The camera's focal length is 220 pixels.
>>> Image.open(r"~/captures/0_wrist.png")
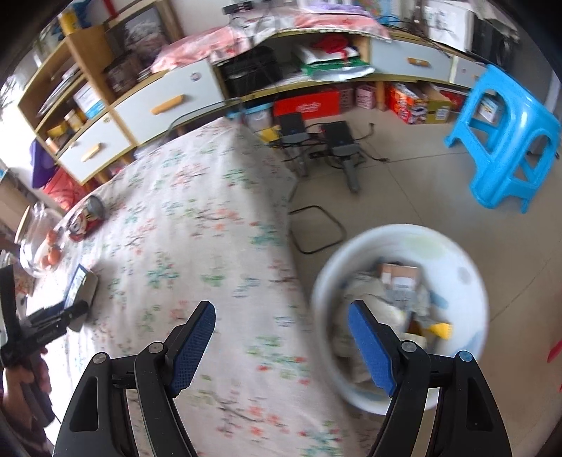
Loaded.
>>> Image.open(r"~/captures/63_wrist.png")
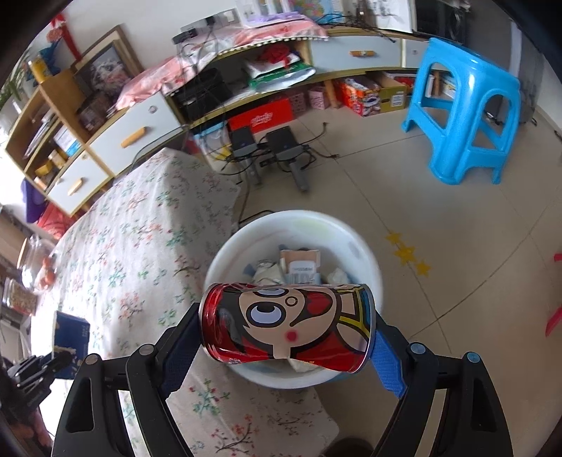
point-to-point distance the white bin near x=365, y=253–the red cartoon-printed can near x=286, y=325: 13.9cm
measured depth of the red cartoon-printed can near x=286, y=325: 8.9cm
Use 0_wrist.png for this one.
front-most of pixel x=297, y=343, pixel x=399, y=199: Pixel x=297, y=343
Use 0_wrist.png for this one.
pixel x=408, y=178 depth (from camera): 59.4cm
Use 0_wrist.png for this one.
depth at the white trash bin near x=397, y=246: 22.1cm
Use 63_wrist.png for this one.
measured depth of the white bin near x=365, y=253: 20.0cm
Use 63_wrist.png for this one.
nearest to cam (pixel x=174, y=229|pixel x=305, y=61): Pixel x=174, y=229
